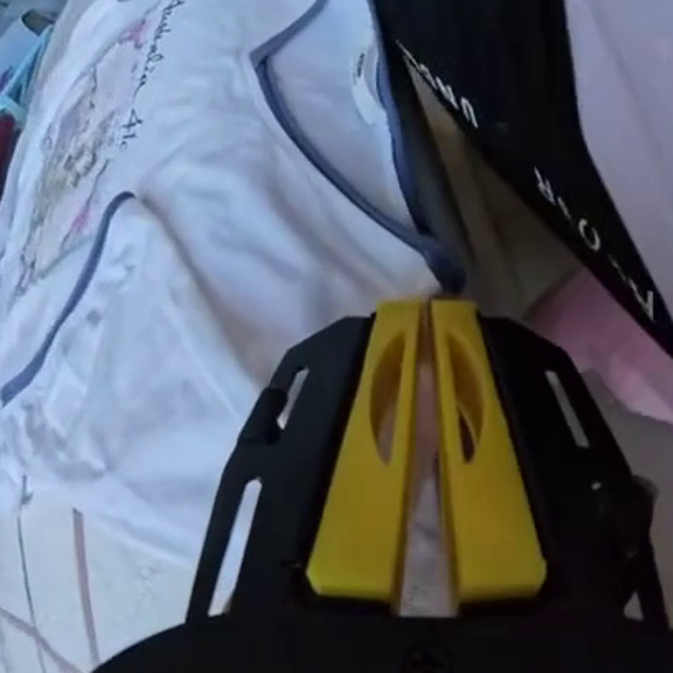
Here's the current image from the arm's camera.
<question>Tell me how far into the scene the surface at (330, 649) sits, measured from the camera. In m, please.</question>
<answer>0.051 m.</answer>
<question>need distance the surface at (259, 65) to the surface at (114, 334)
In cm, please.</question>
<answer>18.4 cm.</answer>
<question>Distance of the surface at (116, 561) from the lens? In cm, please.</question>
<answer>20.4 cm.</answer>
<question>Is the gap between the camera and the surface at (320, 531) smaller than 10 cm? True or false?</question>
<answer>True.</answer>
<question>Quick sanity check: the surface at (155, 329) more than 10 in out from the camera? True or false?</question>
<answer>False.</answer>
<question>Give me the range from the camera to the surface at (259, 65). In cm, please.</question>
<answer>26.2 cm.</answer>
